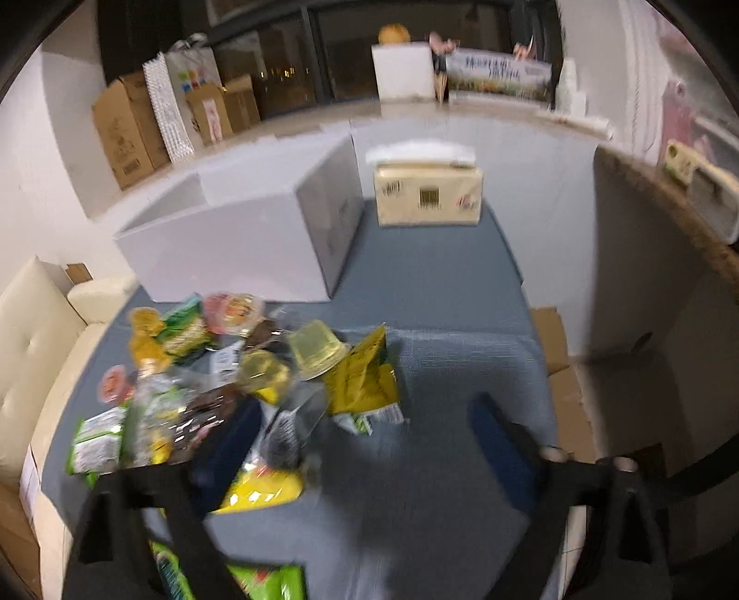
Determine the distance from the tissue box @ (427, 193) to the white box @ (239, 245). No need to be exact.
Close to 217 mm.
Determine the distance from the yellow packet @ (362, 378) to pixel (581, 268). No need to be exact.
Close to 640 mm.
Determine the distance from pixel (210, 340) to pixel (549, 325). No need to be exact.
Close to 714 mm.
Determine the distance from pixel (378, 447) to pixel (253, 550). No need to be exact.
Close to 113 mm.
